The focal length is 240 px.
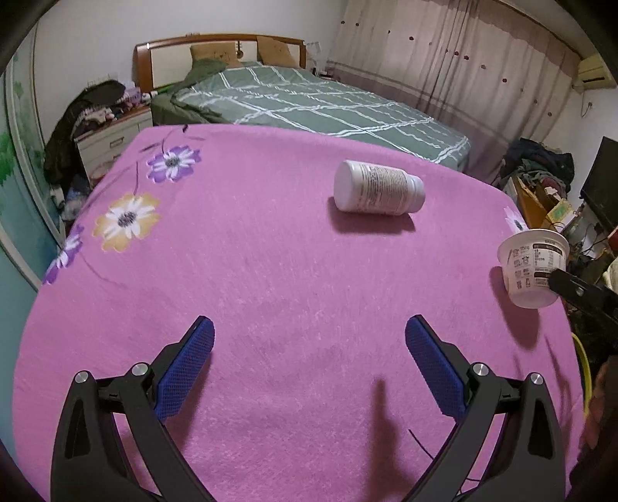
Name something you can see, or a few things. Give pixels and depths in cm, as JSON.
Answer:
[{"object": "white pill bottle", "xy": [379, 187], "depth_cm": 19.0}, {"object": "green checked cover", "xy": [309, 104], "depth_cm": 112.8}]

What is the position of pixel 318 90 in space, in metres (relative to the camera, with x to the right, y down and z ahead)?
(0.091, -1.250, 1.508)

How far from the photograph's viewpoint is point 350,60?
2.321 m

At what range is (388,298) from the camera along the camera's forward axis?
0.161 meters

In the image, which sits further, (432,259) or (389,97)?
(389,97)

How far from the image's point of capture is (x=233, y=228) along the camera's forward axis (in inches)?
7.05

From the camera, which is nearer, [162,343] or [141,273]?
[162,343]

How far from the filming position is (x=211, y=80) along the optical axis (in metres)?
1.241

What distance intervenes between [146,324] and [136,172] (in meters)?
0.184

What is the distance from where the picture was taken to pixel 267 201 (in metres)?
0.205

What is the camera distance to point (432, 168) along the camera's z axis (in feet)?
0.955

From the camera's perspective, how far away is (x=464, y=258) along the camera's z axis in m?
0.203

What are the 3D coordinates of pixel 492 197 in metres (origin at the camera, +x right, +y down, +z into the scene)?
(0.311, -0.095, 0.300)

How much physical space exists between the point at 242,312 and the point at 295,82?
83.34 inches

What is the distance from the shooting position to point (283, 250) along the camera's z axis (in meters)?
0.174

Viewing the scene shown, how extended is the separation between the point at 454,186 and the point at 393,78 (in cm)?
291.8

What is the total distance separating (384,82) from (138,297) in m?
3.231

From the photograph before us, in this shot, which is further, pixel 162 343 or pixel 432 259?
pixel 432 259
